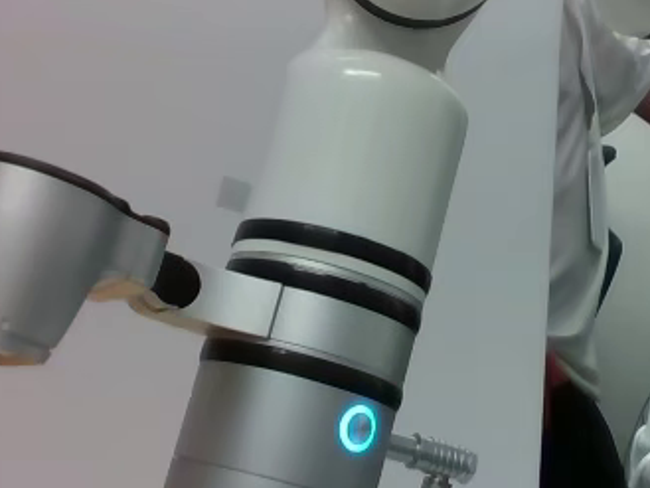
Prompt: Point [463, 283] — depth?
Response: 77.7 centimeters or so.

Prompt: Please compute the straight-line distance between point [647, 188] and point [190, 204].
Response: I get 179.2 centimeters.

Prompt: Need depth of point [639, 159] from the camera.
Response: 244.0 centimeters from the camera.

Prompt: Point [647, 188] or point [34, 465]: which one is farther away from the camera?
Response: Farther: point [647, 188]

